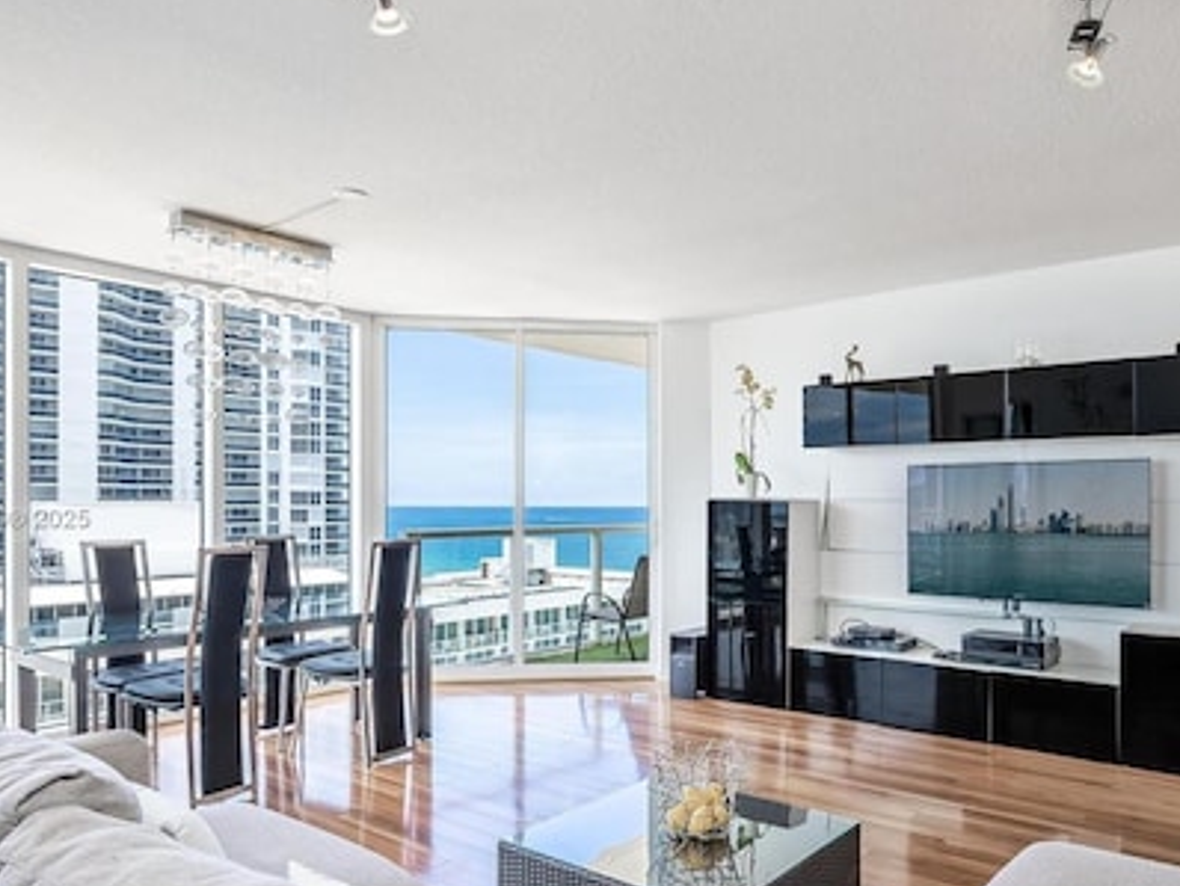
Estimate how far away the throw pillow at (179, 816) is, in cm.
151.0
